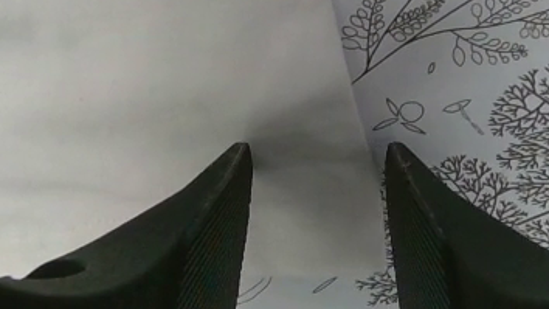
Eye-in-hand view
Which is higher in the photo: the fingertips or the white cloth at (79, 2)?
In the photo, the white cloth at (79, 2) appears higher than the fingertips.
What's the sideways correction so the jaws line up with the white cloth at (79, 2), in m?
0.054m to the left.
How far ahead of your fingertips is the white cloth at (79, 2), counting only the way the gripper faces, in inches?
0.8in in the pointing direction.
